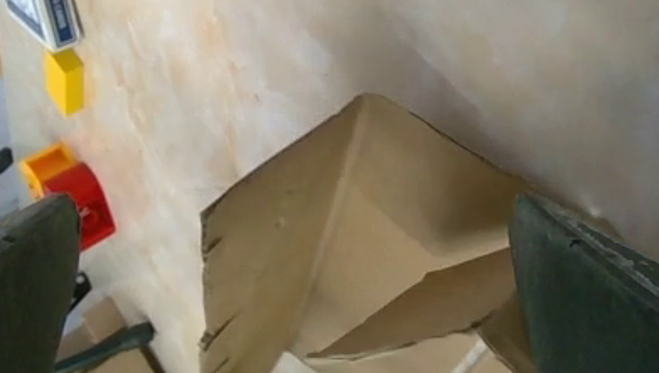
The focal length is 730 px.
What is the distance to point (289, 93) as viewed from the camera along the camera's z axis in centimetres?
26.4

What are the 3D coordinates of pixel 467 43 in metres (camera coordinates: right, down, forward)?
(0.035, -0.037, 0.185)

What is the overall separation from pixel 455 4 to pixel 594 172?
5.3 centimetres

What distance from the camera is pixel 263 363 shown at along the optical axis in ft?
0.86

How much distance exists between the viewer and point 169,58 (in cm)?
32.7

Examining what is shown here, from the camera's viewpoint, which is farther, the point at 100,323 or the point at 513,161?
the point at 100,323

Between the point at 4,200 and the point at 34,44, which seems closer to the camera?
the point at 34,44

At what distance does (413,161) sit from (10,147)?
0.61m

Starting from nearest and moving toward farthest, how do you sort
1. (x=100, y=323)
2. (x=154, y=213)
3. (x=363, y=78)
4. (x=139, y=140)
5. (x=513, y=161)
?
(x=513, y=161)
(x=363, y=78)
(x=139, y=140)
(x=154, y=213)
(x=100, y=323)

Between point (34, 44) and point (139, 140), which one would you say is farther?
point (34, 44)

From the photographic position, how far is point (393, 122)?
216 mm

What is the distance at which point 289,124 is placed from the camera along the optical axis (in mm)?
275

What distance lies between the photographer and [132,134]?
0.42 metres

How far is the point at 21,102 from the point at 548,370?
556 mm

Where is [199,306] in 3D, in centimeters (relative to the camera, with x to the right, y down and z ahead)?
(-8.4, 7.6, 47.7)

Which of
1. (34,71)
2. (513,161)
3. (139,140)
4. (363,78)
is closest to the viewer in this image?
(513,161)

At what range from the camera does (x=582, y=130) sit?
0.17 metres

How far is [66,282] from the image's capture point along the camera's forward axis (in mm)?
140

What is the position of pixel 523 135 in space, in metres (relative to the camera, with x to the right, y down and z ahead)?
(0.049, -0.013, 0.187)

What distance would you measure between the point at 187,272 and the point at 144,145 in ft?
0.30

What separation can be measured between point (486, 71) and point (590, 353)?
9.2 centimetres

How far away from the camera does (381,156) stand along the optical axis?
225mm

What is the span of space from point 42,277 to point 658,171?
0.422 feet
